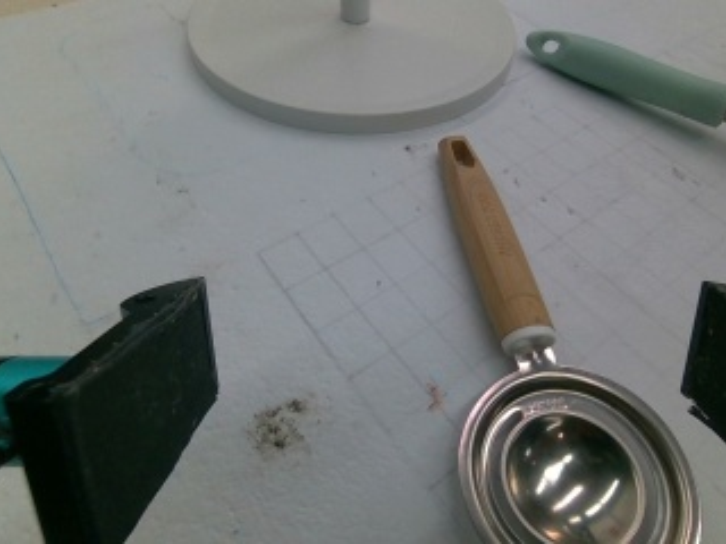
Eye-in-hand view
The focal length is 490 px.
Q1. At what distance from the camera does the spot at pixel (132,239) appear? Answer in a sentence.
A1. Seen from the camera, the spot at pixel (132,239) lies at a depth of 22.3 centimeters.

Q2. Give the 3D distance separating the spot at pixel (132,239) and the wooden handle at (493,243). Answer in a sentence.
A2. The spot at pixel (132,239) and the wooden handle at (493,243) sit about 15.6 centimeters from each other.

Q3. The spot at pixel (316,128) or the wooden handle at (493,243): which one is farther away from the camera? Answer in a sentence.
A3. Depth comparison of the spot at pixel (316,128) and the wooden handle at (493,243): the farther is the spot at pixel (316,128).

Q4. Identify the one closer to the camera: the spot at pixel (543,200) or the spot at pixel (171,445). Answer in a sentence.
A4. Of the spot at pixel (543,200) and the spot at pixel (171,445), the lower depth value goes to the spot at pixel (171,445).

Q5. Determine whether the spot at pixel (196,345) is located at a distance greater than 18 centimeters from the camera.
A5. no

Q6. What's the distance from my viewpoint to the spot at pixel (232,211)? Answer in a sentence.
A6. From the viewpoint of this photo, the spot at pixel (232,211) is 23.3 centimeters away.

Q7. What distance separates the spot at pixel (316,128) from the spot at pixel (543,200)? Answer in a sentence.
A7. The distance from the spot at pixel (316,128) to the spot at pixel (543,200) is 12.5 centimeters.

